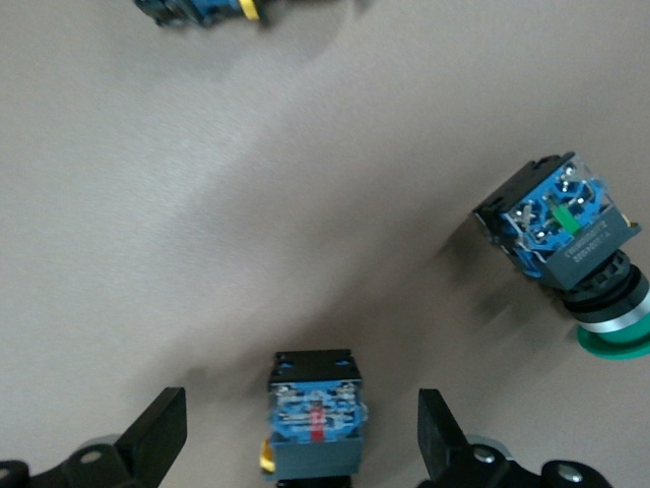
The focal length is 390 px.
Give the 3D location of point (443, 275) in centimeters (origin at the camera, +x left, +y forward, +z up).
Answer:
(-4.9, 16.6, -1.1)

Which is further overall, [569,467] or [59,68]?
[59,68]

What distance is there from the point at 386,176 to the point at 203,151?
7.2 centimetres

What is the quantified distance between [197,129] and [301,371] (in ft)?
0.328

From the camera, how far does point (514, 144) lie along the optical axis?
0.161 meters

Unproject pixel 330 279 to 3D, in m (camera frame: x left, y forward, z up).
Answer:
(-0.001, 0.162, -0.013)

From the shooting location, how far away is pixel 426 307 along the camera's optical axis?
0.167 metres

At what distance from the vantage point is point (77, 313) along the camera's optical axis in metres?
0.156

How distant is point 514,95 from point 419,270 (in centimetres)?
8.1

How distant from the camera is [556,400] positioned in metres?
0.178

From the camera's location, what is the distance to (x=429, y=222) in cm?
16.2

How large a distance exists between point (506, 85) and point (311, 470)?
0.166m

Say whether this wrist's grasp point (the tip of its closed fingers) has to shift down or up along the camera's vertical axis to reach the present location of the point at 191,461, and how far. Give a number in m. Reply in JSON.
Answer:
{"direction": "down", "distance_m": 0.029}

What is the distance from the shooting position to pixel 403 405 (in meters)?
0.172

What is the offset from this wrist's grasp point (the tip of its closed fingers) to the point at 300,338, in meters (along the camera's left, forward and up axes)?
(0.001, 0.000, 0.025)

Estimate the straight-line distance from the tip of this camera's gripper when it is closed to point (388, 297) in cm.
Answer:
5.5

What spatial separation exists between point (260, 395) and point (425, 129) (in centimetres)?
13.0

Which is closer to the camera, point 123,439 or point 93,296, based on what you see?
point 123,439

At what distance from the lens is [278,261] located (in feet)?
0.523

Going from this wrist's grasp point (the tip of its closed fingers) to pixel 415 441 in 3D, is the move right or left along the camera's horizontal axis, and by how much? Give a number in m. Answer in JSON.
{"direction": "right", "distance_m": 0.050}

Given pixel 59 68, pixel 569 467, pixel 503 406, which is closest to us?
pixel 569 467

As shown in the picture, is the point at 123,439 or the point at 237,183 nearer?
the point at 123,439

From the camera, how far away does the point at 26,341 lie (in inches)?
6.12

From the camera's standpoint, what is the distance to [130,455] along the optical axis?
4.40 inches

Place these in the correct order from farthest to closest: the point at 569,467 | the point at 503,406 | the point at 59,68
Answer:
the point at 503,406 > the point at 59,68 > the point at 569,467

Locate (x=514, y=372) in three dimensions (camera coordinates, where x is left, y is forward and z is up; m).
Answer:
(-0.083, 0.175, -0.055)

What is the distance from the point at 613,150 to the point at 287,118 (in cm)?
13.7
